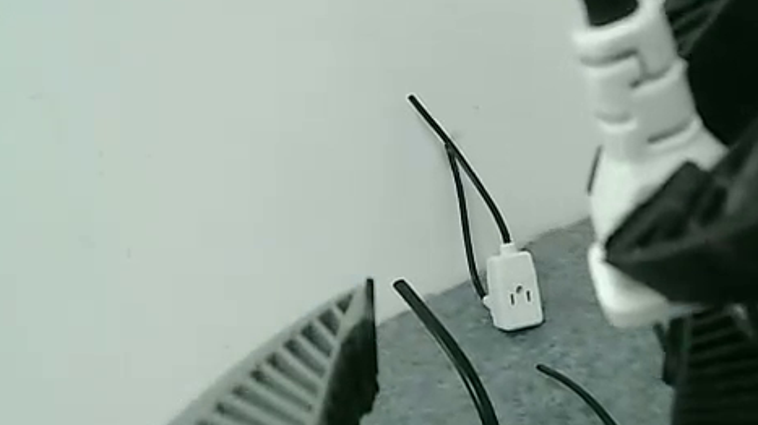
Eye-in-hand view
[request] How much length does the plug near (513, 292) have (centimetres)? Digits only.
[reply] 5.8
[request] Can you tell whether the plug near (513, 292) is broader than 6.7cm? Answer yes or no.
[reply] No.
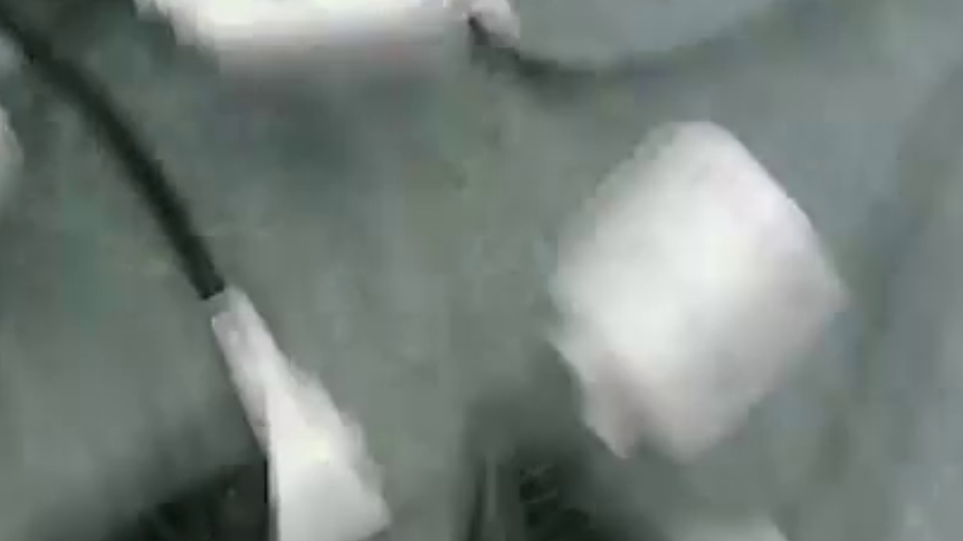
[request] Can you tell whether the white socket block near (697, 284) is broader than 12cm? Answer yes or no.
[reply] No.
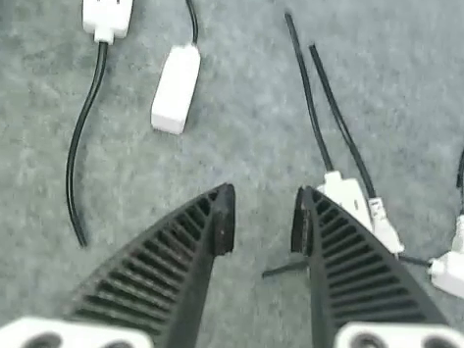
[request] Can you tell whether the white adapter near (180, 74) is broader than 1cm? Answer yes or no.
[reply] Yes.
